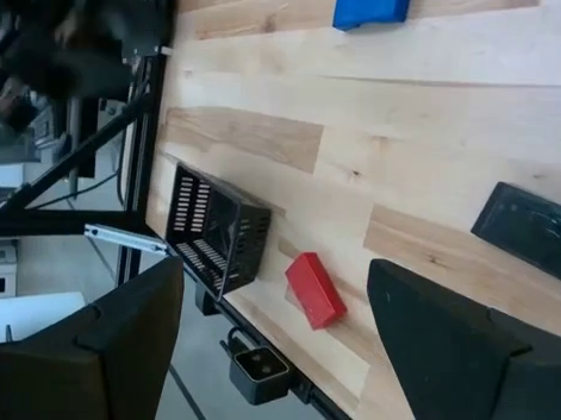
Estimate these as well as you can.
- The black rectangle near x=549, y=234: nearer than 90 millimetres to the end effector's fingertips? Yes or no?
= No.
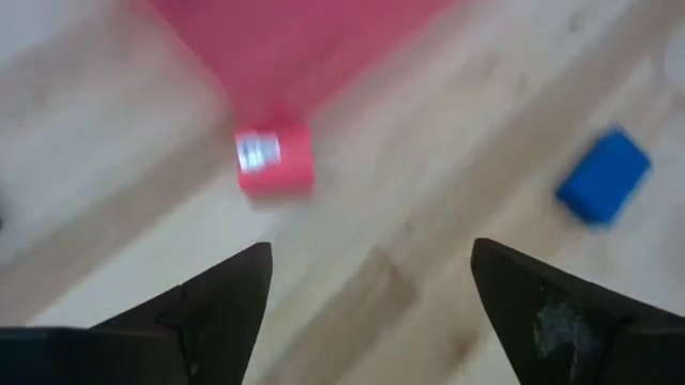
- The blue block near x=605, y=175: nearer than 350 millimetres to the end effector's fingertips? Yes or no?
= Yes.
